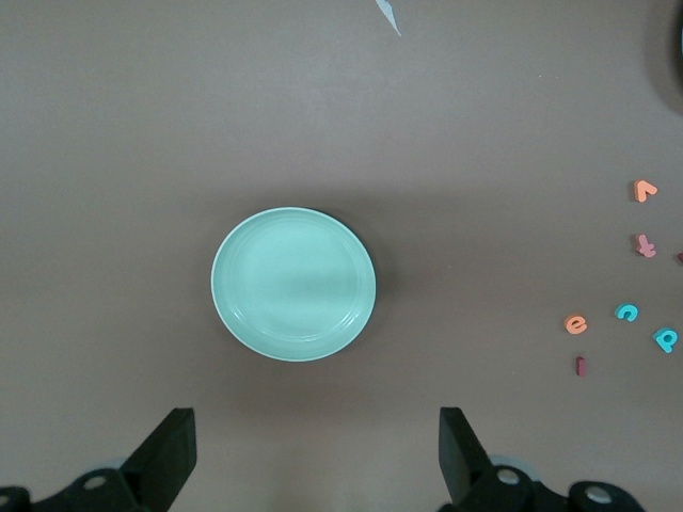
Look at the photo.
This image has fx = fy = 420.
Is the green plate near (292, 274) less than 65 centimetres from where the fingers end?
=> yes
